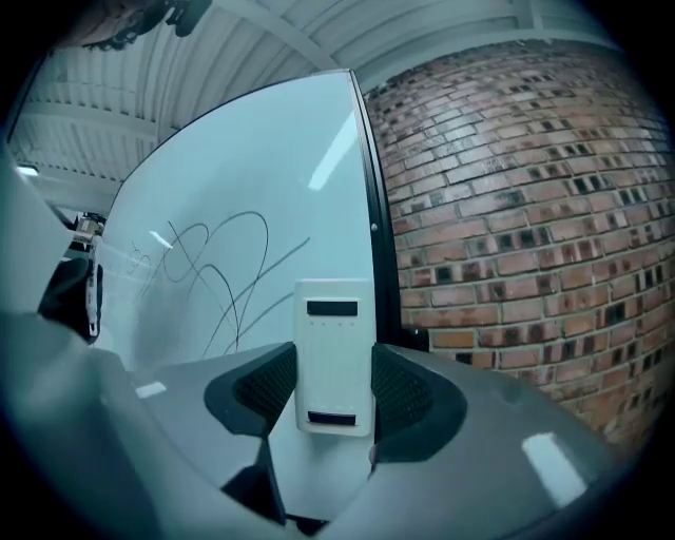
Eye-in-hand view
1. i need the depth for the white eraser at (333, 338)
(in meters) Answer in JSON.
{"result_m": 0.093}
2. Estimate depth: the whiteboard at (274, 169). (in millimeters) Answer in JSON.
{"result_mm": 171}
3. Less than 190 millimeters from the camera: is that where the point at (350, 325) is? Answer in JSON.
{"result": true}
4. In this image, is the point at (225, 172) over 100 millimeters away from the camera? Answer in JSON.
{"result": true}
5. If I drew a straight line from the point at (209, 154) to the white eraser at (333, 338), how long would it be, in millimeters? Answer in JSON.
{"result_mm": 346}
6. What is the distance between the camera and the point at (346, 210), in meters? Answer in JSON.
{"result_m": 0.146}
